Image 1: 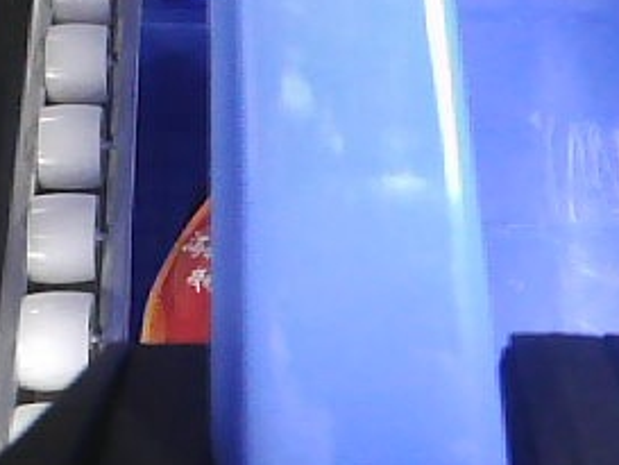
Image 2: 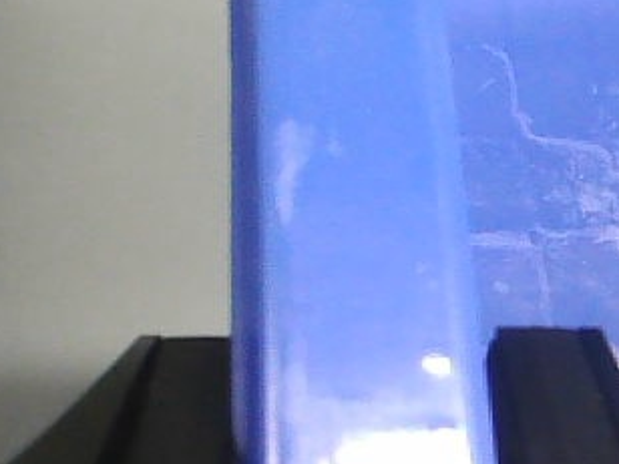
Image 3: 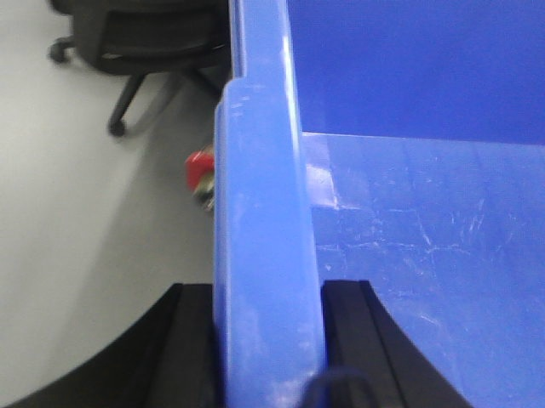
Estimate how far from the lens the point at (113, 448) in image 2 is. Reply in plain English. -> The distance between the lens and the point at (113, 448) in image 2 is 0.091 m.
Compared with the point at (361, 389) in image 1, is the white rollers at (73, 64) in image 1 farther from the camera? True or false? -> True.
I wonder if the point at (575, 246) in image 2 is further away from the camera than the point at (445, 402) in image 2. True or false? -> True.
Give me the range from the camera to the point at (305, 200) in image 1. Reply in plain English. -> Seen from the camera, the point at (305, 200) in image 1 lies at a depth of 0.086 m.
